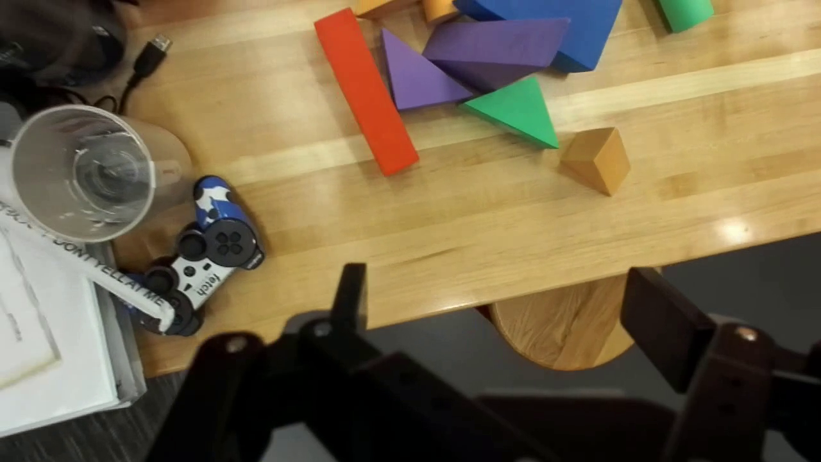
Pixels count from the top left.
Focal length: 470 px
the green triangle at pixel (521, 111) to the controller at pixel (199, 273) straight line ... 0.338 metres
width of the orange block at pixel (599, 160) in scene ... 0.067 metres
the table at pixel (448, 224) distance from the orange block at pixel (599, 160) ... 0.159 metres
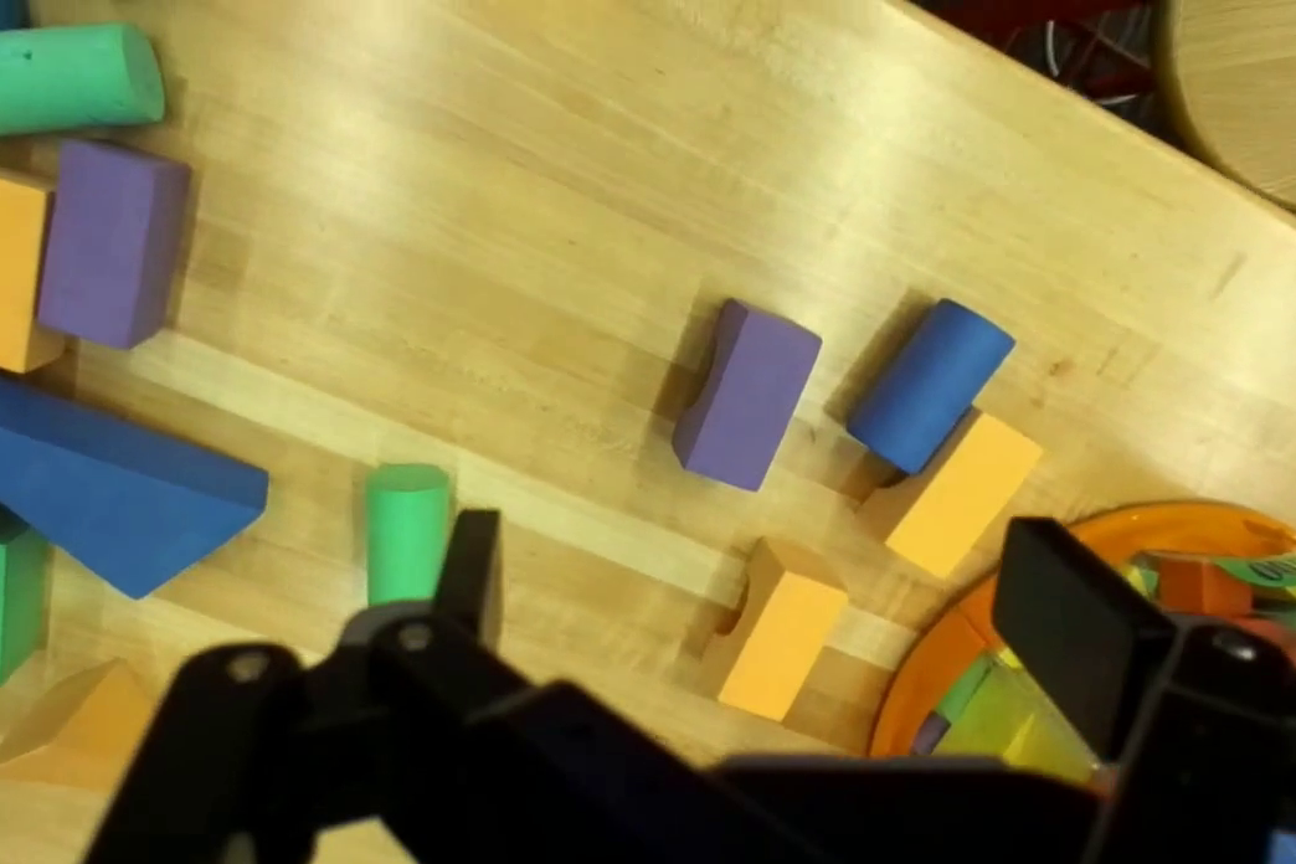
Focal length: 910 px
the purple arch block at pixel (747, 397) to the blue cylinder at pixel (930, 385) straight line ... 0.084 metres
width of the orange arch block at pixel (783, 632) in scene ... 0.043 metres
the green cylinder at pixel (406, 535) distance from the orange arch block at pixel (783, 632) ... 0.184 metres
